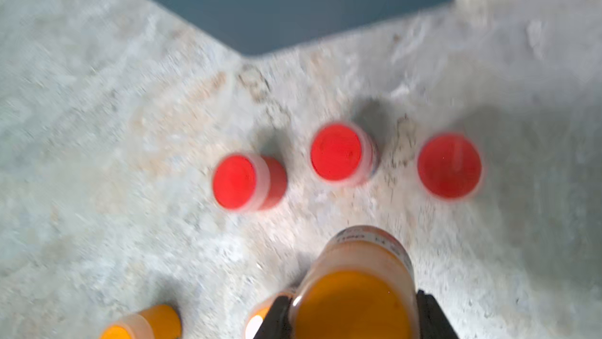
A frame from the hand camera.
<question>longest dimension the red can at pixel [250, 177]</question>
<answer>roughly 44 mm</answer>
